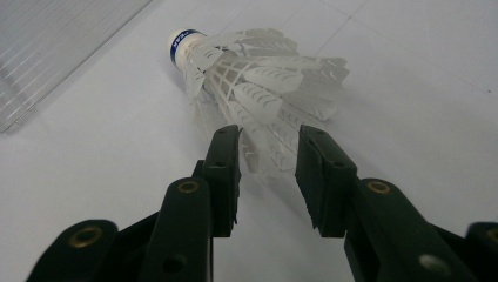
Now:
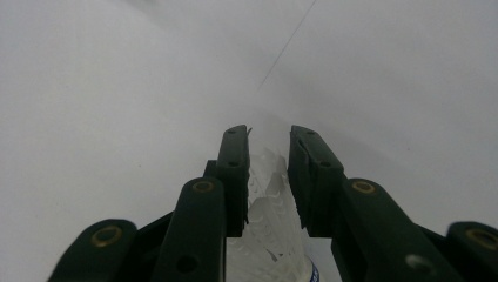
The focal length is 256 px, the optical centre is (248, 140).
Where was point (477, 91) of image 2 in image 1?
out of view
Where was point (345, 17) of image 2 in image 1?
out of view
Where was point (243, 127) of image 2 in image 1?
moved
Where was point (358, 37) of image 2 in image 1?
out of view
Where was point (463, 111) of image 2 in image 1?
out of view
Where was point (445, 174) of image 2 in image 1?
out of view
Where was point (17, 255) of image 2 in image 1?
out of view
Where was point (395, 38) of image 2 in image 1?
out of view
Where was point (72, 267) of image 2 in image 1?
on the gripper
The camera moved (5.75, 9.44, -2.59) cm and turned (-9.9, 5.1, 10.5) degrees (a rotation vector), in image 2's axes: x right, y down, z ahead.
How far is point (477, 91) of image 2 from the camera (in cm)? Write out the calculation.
Same point in image 1: out of view, so can't triangulate
Estimated depth ≈ 14.0 cm
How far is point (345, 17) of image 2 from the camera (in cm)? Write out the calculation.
Same point in image 1: out of view, so can't triangulate
Estimated depth ≈ 15.1 cm
